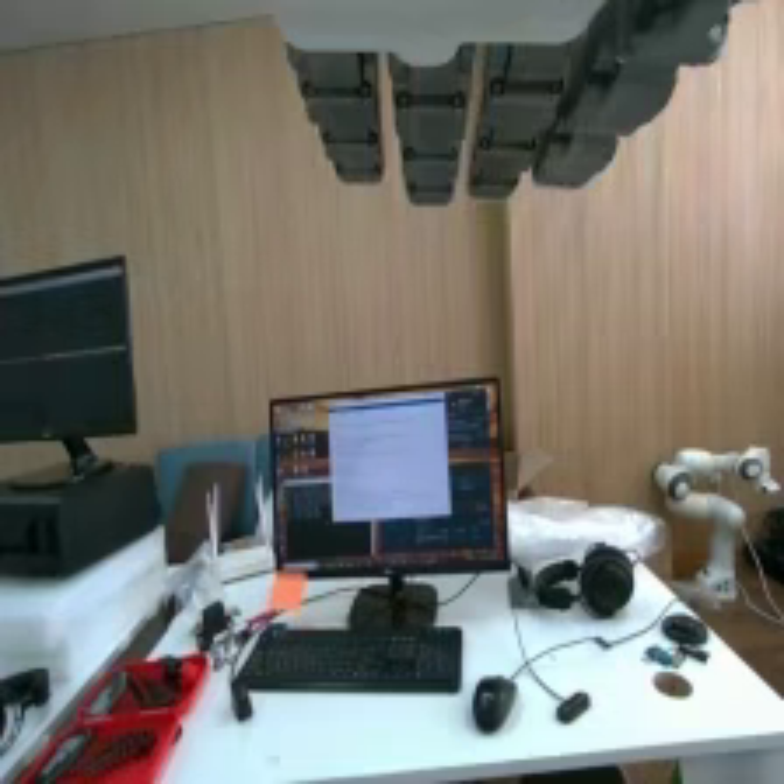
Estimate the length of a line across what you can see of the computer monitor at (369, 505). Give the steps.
Real size ≈ 52.5 cm
Edge pixels: (273, 511), (501, 499)
Size in the image = √((501 - 273)² + (511 - 499)²) = 228 px
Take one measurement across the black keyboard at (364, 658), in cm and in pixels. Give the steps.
Real size ≈ 43.3 cm
Edge pixels: (250, 656), (460, 661)
Size in the image = √((460 - 250)² + (661 - 656)²) = 210 px
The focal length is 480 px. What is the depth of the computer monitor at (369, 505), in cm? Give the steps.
Distance from the camera = focal length × real size / size in the image = 480 × 52.5 / 228 = 110.5 cm
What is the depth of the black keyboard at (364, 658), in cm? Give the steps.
Distance from the camera = focal length × real size / size in the image = 480 × 43.3 / 210 = 99.0 cm
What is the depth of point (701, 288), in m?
2.583
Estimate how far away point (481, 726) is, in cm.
77.2
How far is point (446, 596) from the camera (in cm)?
115.2
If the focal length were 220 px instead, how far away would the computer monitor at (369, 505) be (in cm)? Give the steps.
Distance from the camera = focal length × real size / size in the image = 220 × 52.5 / 228 = 50.7 cm
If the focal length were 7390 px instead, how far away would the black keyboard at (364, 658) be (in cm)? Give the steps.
Distance from the camera = focal length × real size / size in the image = 7390 × 43.3 / 210 = 1523.7 cm
